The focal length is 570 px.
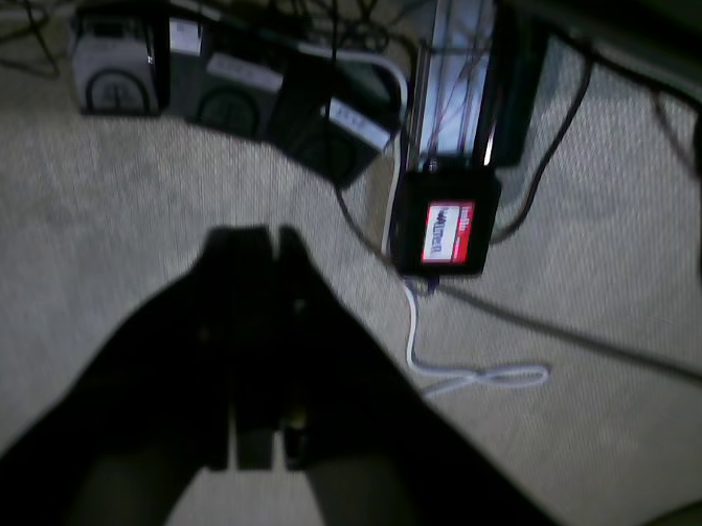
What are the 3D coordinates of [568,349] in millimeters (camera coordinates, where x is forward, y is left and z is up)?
(614, -213, -89)

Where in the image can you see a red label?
[445,232]

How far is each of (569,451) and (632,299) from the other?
21.3 centimetres

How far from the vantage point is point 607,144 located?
1.641ft

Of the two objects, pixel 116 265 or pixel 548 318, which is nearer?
pixel 116 265

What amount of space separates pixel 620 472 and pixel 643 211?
0.349 metres

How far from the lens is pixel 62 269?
0.469 metres

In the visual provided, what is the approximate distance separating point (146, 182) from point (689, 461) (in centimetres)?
67.4

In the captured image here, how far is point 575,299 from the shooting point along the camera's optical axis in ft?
1.903

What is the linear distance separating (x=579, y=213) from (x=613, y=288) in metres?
0.093

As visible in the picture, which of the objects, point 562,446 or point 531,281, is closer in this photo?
point 531,281

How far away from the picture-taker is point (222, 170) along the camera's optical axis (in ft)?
1.448

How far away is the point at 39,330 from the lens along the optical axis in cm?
50.1

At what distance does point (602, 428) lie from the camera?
2.214ft

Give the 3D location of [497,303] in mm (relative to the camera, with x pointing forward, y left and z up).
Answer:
(573, -135, -40)

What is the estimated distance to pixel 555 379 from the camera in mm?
634

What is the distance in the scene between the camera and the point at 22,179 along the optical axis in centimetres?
42.5
